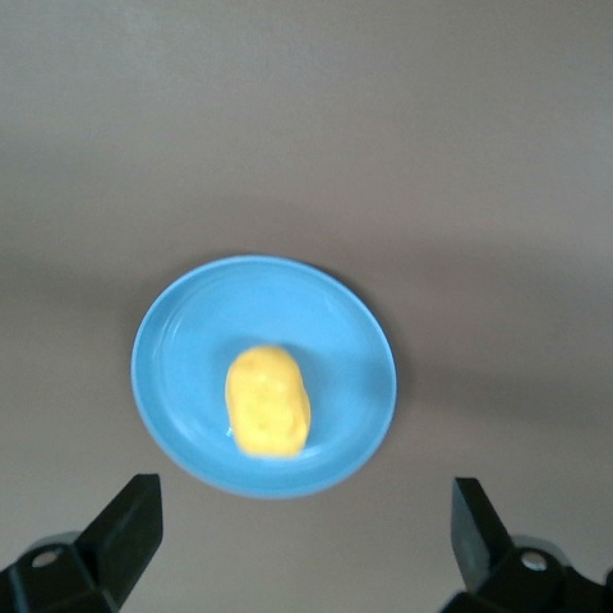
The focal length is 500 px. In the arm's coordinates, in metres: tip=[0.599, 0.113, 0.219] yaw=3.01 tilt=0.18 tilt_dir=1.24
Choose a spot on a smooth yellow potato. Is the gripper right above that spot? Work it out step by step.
Smooth yellow potato: pixel (266, 395)
Spot straight below the gripper: (336, 309)
Gap right in the picture: about -0.048 m
Gap up in the picture: about -0.051 m
Picture right, in the arm's axes = (cos(yaw), sin(yaw)) = (cos(3.01), sin(3.01)) = (-0.991, 0.131)
Picture up, in the arm's axes = (-sin(yaw), cos(yaw)) = (-0.131, -0.991)
Move = gap right * picture right + gap up * picture up = -0.048 * (-0.991, 0.131) + (-0.051) * (-0.131, -0.991) = (0.054, 0.044) m
New position = tip + move = (0.599, 0.113) + (0.054, 0.044) = (0.653, 0.157) m
Length of the move = sqrt(0.054^2 + 0.044^2) = 0.070 m
Lined up (within 0.02 m)? 0.070 >= 0.02, so no
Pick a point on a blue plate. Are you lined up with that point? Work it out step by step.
Blue plate: pixel (231, 305)
Spot straight below the gripper: (336, 309)
Gap right in the picture: about -0.078 m
Gap up in the picture: about 0.001 m
Picture right, in the arm's axes = (cos(yaw), sin(yaw)) = (cos(3.01), sin(3.01)) = (-0.991, 0.131)
Picture up, in the arm's axes = (-sin(yaw), cos(yaw)) = (-0.131, -0.991)
Move = gap right * picture right + gap up * picture up = -0.078 * (-0.991, 0.131) + 0.001 * (-0.131, -0.991) = (0.077, -0.011) m
New position = tip + move = (0.599, 0.113) + (0.077, -0.011) = (0.676, 0.102) m
Length of the move = sqrt(0.077^2 + (-0.011)^2) = 0.078 m
Lined up (within 0.02 m)? 0.078 >= 0.02, so no
